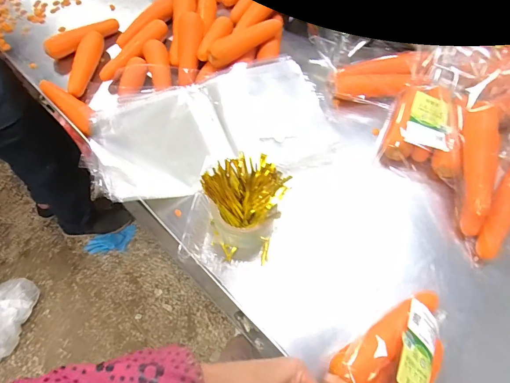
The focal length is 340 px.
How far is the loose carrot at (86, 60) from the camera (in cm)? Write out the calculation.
Endpoints: (98, 32), (71, 95)
True size ≈ 13.4 cm
Size in the image = √((98 - 71)² + (95 - 32)²) = 69 px
Distance from the camera = focal length × true size / size in the image = 340 × 13.4 / 69 = 66.0 cm
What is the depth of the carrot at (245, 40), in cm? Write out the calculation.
Endpoints: (208, 59), (281, 21)
True size ≈ 15.4 cm
Size in the image = √((281 - 208)² + (59 - 21)²) = 82 px
Distance from the camera = focal length × true size / size in the image = 340 × 15.4 / 82 = 63.9 cm
